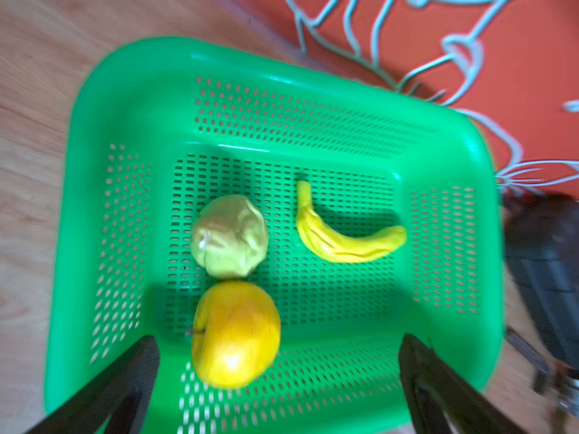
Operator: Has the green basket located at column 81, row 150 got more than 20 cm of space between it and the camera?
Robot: No.
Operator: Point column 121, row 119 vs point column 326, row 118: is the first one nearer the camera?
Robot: Yes.
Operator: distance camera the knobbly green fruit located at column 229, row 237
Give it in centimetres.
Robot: 18.8 cm.
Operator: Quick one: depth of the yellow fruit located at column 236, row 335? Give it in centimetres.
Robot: 18.1 cm.
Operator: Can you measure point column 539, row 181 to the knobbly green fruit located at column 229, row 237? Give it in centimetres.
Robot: 50.2 cm.
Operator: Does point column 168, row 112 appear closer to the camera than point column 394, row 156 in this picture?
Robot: Yes.
